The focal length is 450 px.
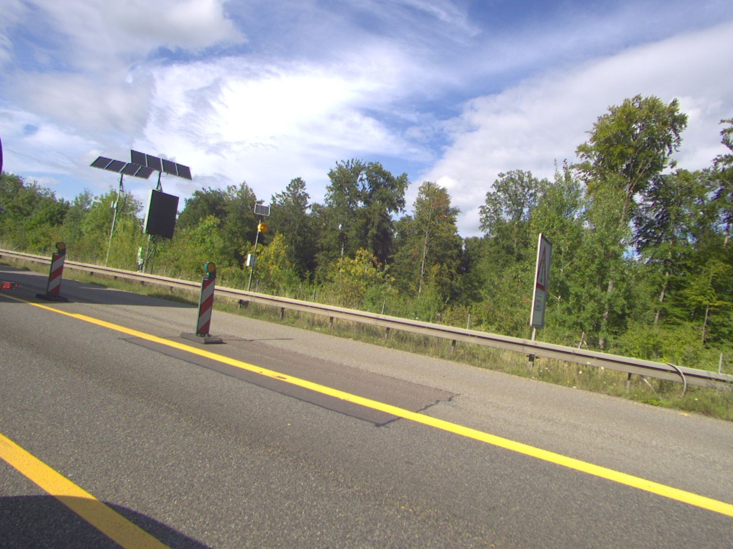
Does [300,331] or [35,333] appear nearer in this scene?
[35,333]

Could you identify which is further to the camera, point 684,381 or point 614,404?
point 684,381

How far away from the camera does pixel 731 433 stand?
6.51 meters

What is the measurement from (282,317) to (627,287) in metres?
15.2

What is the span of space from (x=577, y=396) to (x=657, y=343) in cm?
1137

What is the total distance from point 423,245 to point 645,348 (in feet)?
161

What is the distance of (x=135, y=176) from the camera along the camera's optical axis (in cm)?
2487

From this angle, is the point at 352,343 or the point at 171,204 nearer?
the point at 352,343

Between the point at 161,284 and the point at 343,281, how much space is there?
9.00 metres

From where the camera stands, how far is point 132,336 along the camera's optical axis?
27.8 feet

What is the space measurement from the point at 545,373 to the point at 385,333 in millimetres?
4855

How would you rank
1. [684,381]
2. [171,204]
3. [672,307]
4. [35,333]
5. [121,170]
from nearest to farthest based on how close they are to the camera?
1. [35,333]
2. [684,381]
3. [171,204]
4. [121,170]
5. [672,307]

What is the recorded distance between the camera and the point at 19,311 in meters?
9.75

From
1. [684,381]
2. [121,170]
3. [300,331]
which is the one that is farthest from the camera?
[121,170]

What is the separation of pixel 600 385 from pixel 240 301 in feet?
38.4

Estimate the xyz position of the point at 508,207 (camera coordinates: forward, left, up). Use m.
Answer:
(66.87, -21.20, 9.71)

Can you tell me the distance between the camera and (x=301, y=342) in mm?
10337

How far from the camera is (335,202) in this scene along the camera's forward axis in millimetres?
76881

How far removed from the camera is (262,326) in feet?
40.2

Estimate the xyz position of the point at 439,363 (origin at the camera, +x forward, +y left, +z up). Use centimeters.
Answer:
(976, -160, -187)

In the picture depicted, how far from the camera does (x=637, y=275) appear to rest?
21.3m

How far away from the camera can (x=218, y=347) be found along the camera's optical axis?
27.6ft

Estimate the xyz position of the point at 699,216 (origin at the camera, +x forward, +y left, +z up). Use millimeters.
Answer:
(44449, -33834, 5665)
